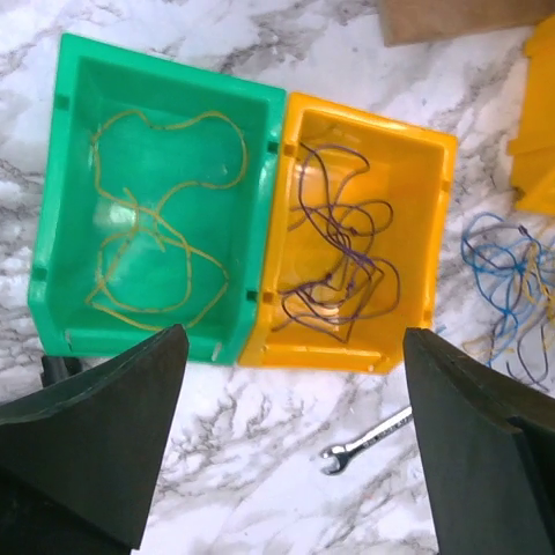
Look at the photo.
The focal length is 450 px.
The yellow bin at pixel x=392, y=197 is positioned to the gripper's right.
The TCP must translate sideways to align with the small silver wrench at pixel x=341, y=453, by 2.7 cm to the right.
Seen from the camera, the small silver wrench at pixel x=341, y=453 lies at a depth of 38.5 cm.
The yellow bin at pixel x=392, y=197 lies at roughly 35.9 cm from the camera.
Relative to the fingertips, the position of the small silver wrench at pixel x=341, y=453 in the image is lower.
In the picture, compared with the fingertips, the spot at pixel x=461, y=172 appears higher.
